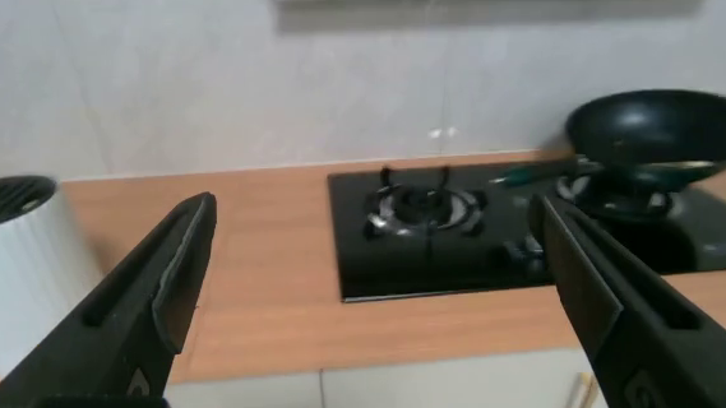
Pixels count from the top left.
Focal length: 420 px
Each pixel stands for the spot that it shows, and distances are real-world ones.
Between point [647, 69] and point [198, 348], what's the distance?
47 in

Range to point [198, 348]?
20 in

When you look at this picture and think about how far things are from the camera, which would you say is nearer, point [452, 134] or point [185, 190]?
point [185, 190]

